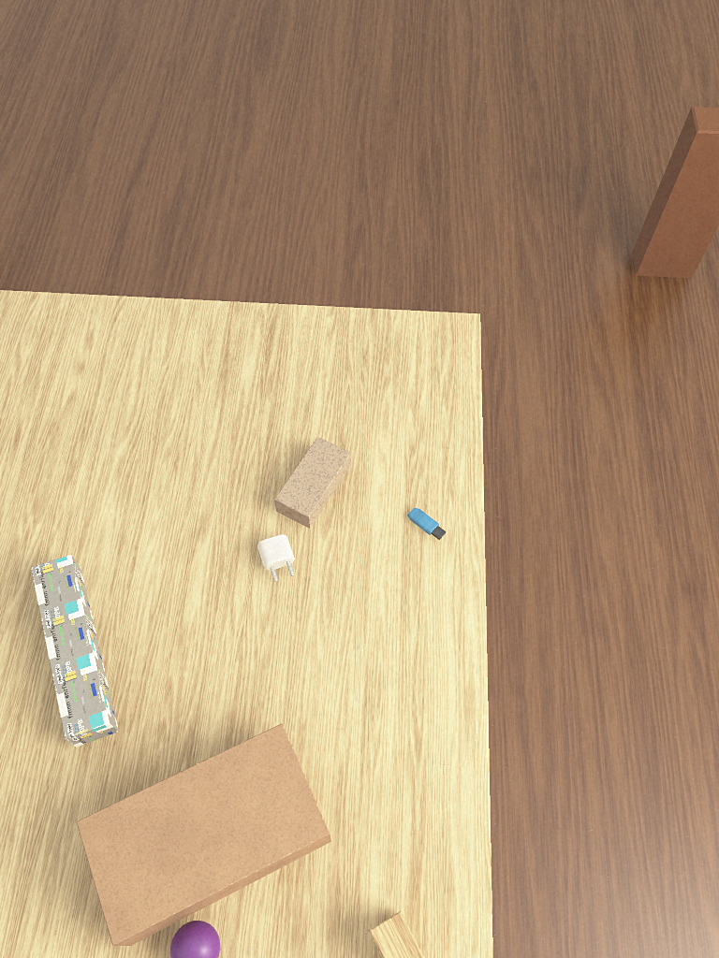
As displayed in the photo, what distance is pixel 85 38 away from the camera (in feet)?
8.292

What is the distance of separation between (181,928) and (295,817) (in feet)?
0.452

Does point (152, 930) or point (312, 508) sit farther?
point (312, 508)

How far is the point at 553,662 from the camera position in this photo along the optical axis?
158.4 cm

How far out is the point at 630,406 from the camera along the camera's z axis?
187.8 cm

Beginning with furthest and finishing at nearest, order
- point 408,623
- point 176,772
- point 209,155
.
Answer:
point 209,155 > point 408,623 > point 176,772

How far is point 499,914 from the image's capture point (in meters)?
1.374

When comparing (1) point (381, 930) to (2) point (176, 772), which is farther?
(2) point (176, 772)

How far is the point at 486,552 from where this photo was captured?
1697mm

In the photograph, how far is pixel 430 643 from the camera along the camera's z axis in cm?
89.2

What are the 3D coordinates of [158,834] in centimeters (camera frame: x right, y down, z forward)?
(-17.8, 31.6, 73.3)

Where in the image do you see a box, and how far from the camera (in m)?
[73,652], 0.844 m

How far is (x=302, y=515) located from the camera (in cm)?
93.5

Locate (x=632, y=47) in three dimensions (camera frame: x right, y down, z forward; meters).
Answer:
(0.837, -1.324, 2.531)

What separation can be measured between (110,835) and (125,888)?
4.6 cm

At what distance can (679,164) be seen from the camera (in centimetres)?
179.7

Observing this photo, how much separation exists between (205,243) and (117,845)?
5.496 feet

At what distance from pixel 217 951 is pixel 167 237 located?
178.0 centimetres
